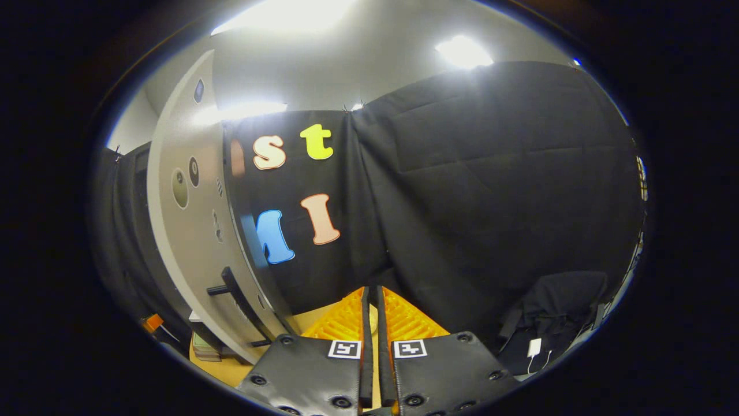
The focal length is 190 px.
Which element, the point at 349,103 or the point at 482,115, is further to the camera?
the point at 349,103

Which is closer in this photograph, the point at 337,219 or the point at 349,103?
the point at 337,219

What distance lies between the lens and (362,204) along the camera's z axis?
3.676 feet

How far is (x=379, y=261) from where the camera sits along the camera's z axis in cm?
109.3

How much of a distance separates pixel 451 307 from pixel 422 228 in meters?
0.51

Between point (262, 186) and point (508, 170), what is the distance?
1179 mm

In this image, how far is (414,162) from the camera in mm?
906

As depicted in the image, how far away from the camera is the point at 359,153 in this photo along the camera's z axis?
3.817ft

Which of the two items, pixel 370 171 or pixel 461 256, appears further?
pixel 370 171

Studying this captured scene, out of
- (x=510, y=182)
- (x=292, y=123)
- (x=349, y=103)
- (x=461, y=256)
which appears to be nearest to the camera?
(x=510, y=182)

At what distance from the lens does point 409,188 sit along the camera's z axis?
0.94 metres

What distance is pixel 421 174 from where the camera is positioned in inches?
34.79

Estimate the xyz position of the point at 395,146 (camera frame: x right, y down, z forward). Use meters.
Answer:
(0.140, -0.423, 0.975)

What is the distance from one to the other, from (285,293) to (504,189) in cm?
120.0

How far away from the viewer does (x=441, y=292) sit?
0.83 metres

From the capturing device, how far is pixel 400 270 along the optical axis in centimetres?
98.6

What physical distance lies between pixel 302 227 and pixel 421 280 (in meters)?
0.72

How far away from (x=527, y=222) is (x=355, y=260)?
0.96 meters

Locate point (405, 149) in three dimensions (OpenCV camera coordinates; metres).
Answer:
(0.187, -0.387, 0.933)

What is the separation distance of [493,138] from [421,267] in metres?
0.81

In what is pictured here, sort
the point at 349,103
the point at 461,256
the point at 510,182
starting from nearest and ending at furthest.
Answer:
1. the point at 510,182
2. the point at 461,256
3. the point at 349,103

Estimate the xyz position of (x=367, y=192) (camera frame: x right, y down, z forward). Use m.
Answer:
(-0.017, -0.138, 1.119)

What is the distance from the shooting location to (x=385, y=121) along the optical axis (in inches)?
39.78
